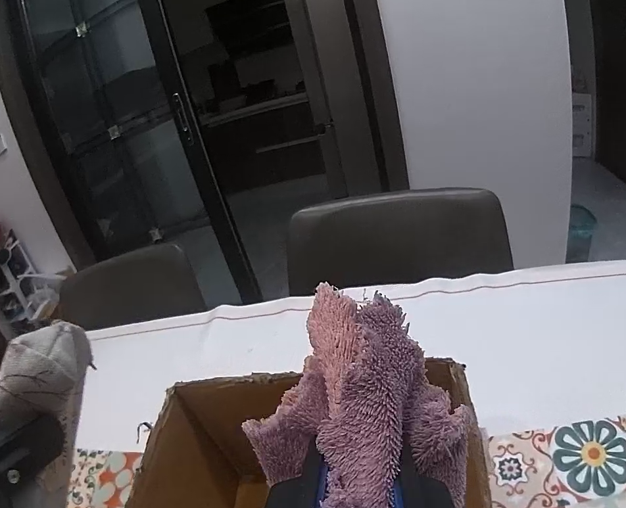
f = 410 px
I need to know which of the pink towel at [371, 415] and the point at [561, 424] is farther from the camera.
Answer:
The point at [561, 424]
From the camera's point of view, is the point at [507, 190] or the point at [575, 399] farther away?
Answer:
The point at [507, 190]
How far off is the point at [244, 123] from whoever took this picture in centimeters?
Answer:
340.8 cm
distance camera the point at [88, 485]
Use centimeters.
Answer:
42.5 cm
depth of the point at [482, 103]
Use centimeters.
Answer:
119.4 cm
Is the point at [599, 236] less than 370 cm away from where the picture was taken? Return a boolean.
Answer:
True
Please estimate how far the pink towel at [371, 415] lies from the point at [482, 103]. Use centimeters.
Answer:
133.4 cm
